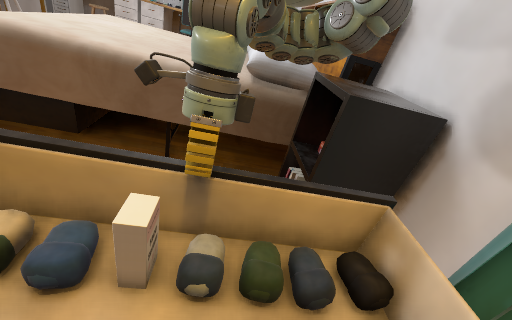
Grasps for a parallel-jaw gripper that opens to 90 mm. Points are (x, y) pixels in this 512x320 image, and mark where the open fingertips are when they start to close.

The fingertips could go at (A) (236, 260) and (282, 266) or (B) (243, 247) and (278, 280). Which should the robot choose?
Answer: A

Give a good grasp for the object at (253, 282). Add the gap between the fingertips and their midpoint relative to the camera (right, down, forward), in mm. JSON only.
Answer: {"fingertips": [[234, 267], [285, 276]], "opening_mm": 79, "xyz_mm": [6, 168, 344]}

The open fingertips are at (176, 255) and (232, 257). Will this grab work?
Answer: Yes

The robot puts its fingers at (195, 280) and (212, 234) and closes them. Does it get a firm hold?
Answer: No

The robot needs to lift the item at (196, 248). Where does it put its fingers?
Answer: [[175, 262], [228, 270]]

